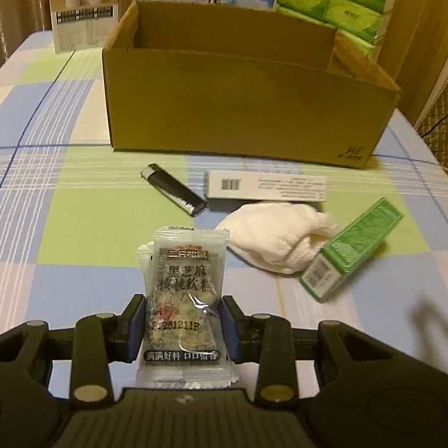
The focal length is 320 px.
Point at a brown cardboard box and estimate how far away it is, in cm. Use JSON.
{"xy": [196, 77], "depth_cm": 29.1}
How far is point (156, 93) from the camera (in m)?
0.307
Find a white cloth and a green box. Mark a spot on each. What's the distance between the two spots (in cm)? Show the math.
White cloth: pixel (277, 237), depth ≈ 25.3 cm
Green box: pixel (358, 241), depth ≈ 24.0 cm
Difference across the image ≈ 7.0 cm
Depth difference = 25.3 - 24.0 = 1.3 cm
Total distance = sqrt(difference across the image^2 + depth difference^2) = sqrt(7.0^2 + 1.3^2) = 7.1 cm
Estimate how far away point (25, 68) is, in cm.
50.0
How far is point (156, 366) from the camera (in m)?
0.131
